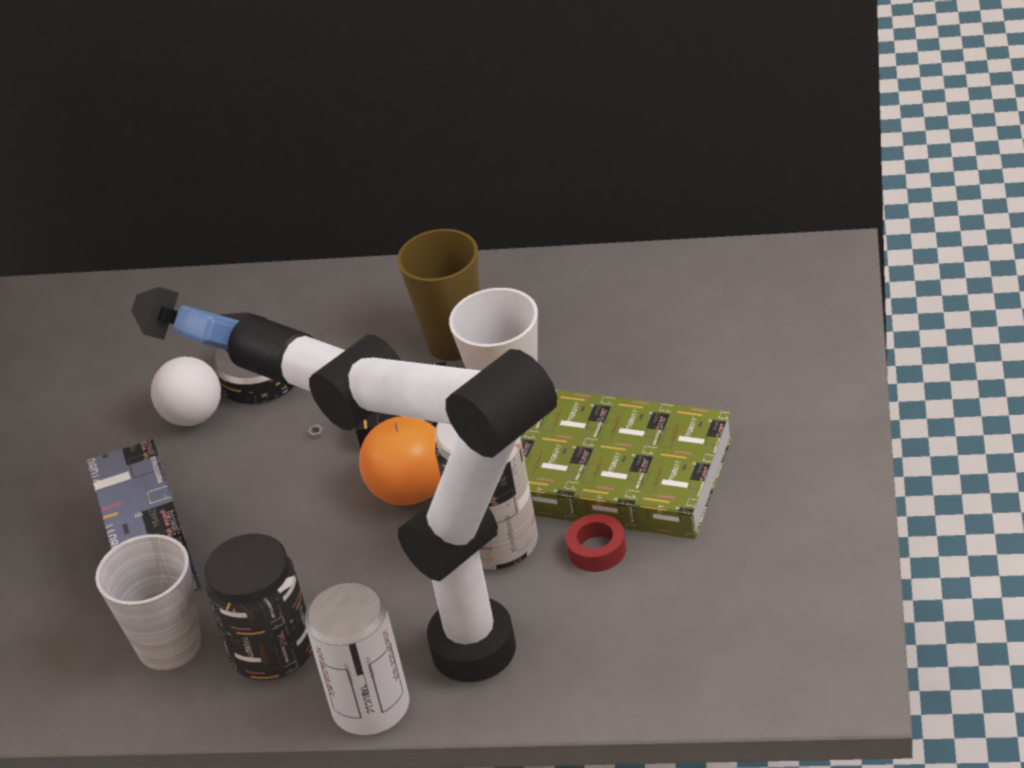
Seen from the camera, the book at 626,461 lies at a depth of 2.0 m.
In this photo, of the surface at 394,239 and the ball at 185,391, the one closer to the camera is the ball at 185,391.
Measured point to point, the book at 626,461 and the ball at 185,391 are 0.4 m apart.
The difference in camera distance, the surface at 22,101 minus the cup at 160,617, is 0.5 m.
